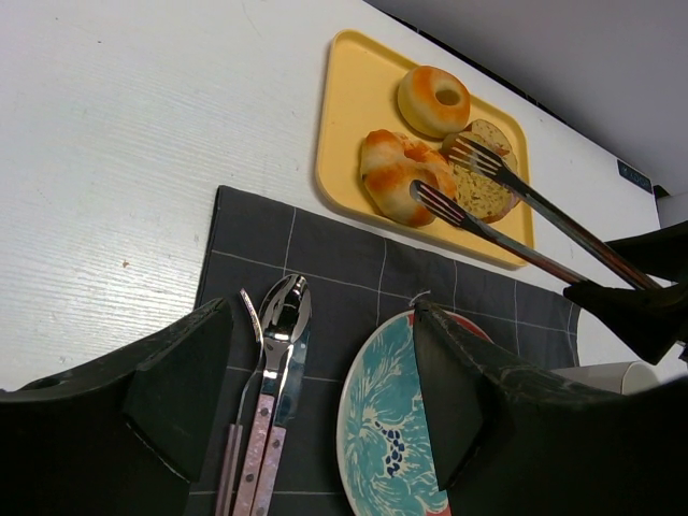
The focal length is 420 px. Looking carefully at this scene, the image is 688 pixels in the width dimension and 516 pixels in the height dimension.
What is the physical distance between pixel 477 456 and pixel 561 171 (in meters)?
0.661

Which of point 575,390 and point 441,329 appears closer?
point 575,390

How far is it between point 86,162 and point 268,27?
0.767ft

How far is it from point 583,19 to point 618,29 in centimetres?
5.0

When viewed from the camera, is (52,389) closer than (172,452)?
Yes

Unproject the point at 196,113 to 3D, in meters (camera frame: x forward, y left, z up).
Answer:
(0.363, 0.121, 0.128)

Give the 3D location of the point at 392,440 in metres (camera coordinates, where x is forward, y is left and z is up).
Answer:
(0.363, -0.049, -0.154)

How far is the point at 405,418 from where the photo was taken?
375 mm

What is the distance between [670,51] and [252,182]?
58.9 cm

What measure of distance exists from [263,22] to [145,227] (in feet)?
0.829

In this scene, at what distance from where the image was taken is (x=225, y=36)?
39.8cm

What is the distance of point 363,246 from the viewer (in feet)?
1.341

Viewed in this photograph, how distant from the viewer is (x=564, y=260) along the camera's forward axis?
578 mm

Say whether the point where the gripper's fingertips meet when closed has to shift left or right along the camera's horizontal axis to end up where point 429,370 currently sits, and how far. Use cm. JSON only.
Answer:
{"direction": "right", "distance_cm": 3.2}

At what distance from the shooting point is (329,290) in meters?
0.379

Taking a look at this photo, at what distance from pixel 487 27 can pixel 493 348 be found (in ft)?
1.996

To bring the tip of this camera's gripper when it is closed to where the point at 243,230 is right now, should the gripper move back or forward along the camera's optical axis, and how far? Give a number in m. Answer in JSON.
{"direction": "forward", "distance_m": 0.201}

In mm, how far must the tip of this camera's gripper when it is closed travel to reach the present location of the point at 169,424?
67

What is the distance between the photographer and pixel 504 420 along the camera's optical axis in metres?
0.068

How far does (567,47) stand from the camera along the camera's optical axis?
579 millimetres

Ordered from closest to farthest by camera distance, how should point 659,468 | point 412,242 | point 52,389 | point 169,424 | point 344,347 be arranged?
point 659,468 < point 52,389 < point 169,424 < point 344,347 < point 412,242

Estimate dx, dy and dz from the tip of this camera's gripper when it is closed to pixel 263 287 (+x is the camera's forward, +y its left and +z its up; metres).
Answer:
(0.198, 0.054, -0.004)

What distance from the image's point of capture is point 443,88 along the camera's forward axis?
0.483 metres

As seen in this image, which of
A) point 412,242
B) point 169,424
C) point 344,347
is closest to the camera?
point 169,424

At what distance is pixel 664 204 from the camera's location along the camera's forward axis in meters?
0.813

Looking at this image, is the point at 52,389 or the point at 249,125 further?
the point at 249,125

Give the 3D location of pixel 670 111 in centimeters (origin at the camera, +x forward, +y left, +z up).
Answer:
(64.3, -51.5, 23.2)
